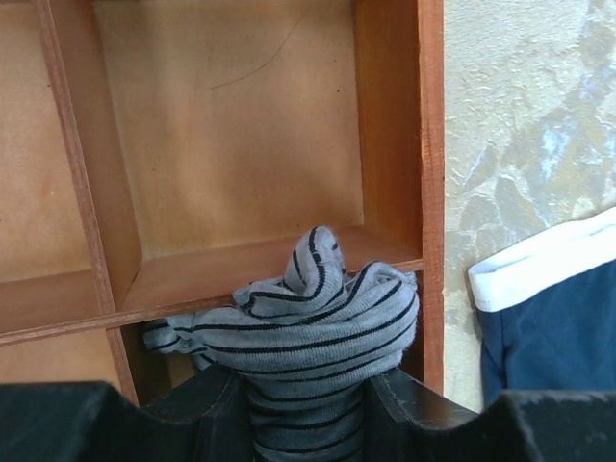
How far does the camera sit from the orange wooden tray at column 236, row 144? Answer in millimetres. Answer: 144 millimeters
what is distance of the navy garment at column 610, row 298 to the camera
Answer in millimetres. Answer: 198 millimeters
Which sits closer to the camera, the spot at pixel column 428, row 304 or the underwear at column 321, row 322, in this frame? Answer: The underwear at column 321, row 322
